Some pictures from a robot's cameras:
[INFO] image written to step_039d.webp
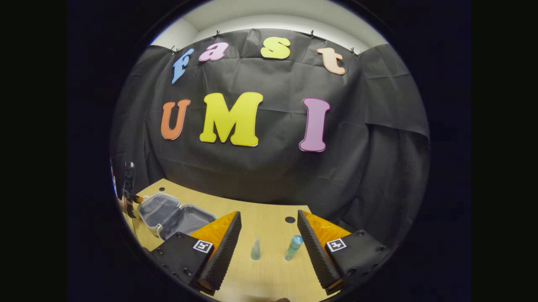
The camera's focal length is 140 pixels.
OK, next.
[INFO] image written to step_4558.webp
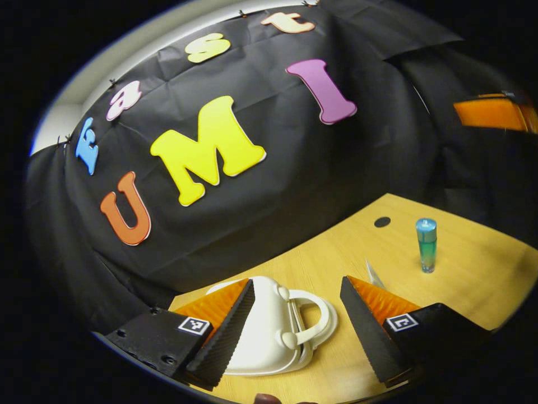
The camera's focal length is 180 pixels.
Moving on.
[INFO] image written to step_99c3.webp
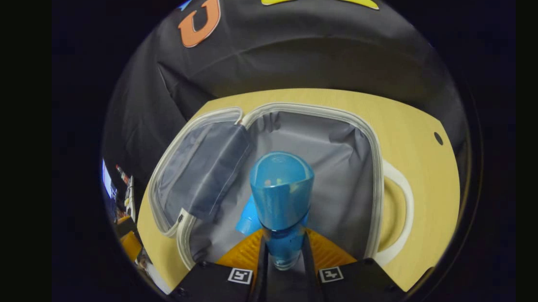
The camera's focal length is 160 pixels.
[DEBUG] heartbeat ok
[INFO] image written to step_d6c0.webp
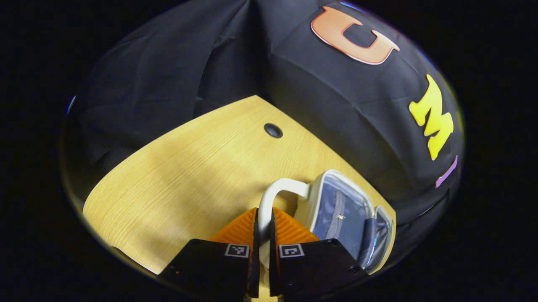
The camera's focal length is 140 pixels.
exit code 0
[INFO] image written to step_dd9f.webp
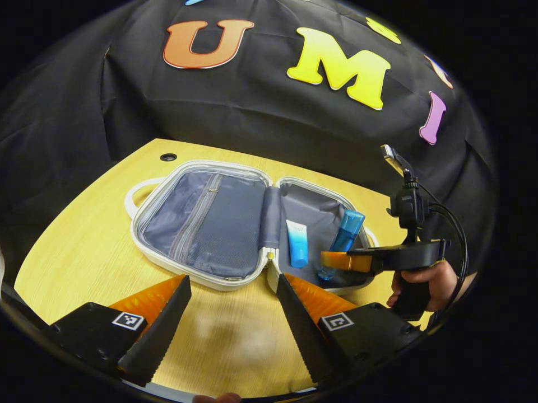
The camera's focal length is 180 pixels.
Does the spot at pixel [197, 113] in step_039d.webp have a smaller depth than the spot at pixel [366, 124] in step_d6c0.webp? no
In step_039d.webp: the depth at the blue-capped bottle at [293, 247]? 34.5 cm
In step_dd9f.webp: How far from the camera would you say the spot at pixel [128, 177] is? 32.7 cm
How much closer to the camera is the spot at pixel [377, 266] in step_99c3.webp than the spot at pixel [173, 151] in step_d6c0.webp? 10.2 cm
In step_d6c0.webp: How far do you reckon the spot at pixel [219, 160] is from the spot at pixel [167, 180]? 8.1 cm
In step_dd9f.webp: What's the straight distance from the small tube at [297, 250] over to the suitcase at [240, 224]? 11.7 cm
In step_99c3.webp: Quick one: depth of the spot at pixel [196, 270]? 5.5 cm
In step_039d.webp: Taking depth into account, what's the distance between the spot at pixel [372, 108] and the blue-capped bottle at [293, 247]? 98.4 cm
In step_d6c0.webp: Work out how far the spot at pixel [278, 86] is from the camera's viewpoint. 35.9 cm
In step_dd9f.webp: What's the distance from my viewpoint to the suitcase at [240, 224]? 27.9 cm
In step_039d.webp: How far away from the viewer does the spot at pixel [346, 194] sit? 82.5 cm
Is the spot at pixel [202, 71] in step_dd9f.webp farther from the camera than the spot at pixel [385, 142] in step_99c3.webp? yes
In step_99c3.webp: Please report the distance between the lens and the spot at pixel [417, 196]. 17.2 cm
